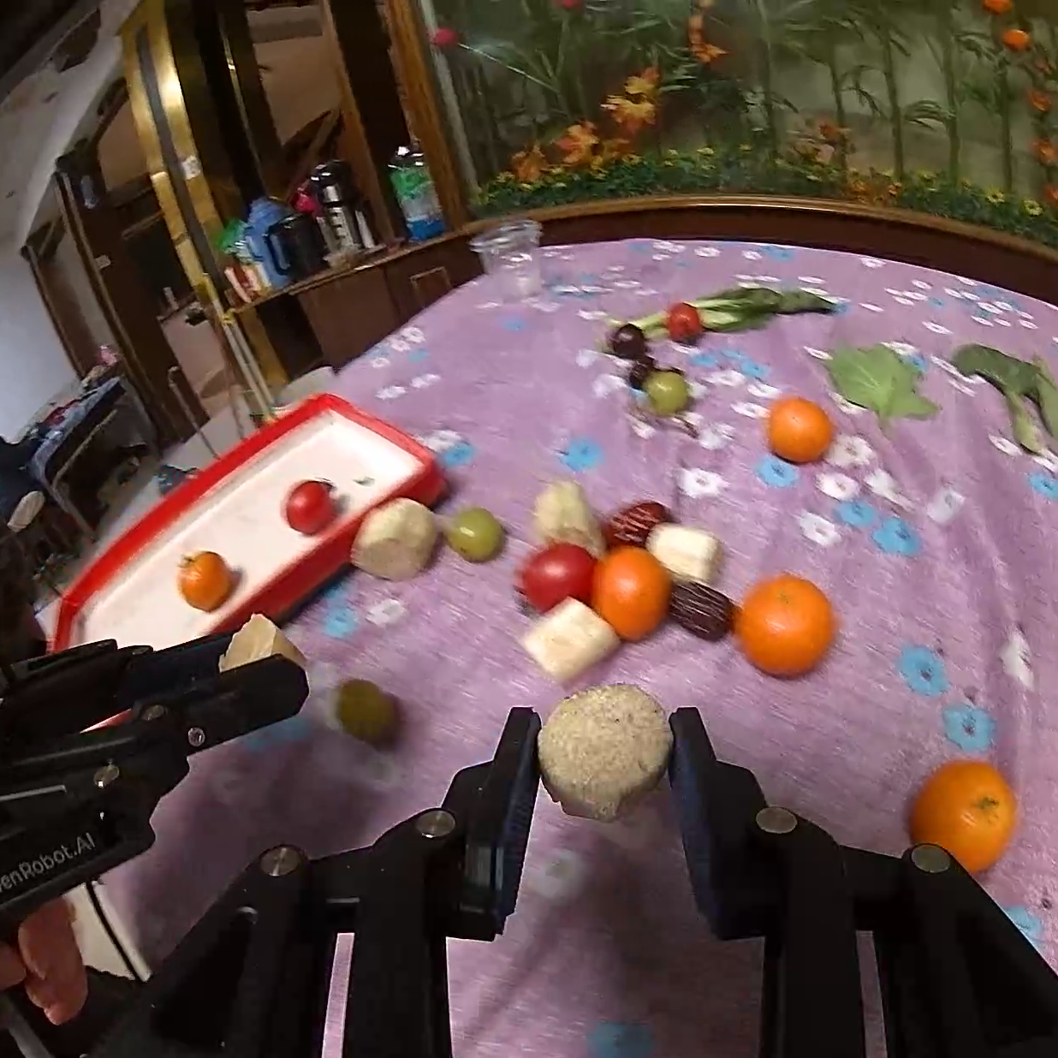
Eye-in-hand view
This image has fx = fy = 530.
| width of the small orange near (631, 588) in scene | 3 centimeters |
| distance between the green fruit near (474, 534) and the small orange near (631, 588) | 9 centimeters |
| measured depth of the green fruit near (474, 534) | 24 centimeters |
